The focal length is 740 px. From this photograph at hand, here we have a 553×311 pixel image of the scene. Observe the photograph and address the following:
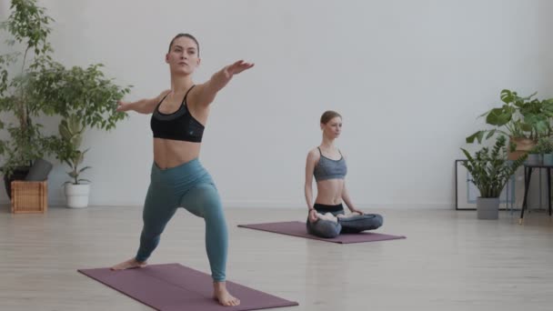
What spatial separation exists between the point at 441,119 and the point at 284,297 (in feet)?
16.6

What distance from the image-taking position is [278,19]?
7949 mm

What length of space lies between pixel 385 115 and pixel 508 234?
2.59 meters

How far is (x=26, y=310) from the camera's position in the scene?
9.71 ft

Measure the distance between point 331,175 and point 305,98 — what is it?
259 cm

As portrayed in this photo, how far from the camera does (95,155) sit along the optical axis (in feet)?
26.3

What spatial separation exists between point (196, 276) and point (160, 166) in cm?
63

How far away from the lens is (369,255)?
14.7 feet

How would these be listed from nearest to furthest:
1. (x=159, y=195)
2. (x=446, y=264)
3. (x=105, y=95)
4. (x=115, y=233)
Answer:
(x=159, y=195), (x=446, y=264), (x=115, y=233), (x=105, y=95)

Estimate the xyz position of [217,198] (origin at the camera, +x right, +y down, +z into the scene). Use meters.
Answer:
(-0.26, 0.19, 3.25)

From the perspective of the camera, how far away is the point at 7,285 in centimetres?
350

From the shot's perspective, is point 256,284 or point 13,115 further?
point 13,115

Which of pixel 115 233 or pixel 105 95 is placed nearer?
pixel 115 233

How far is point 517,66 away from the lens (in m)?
7.86

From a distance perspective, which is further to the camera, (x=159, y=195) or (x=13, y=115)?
(x=13, y=115)

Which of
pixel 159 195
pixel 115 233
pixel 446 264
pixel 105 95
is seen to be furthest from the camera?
pixel 105 95

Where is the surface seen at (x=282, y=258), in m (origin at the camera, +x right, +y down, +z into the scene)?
(0.03, 0.61, 4.38)

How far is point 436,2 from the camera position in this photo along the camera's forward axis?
7.92m

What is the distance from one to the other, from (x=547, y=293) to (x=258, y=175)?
4.83m

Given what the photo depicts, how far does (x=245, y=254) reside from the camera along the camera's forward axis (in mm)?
4570

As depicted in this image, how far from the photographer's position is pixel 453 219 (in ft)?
22.3

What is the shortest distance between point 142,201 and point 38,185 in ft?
3.84

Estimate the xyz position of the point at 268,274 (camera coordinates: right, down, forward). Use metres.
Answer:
(-0.04, 0.61, 3.86)
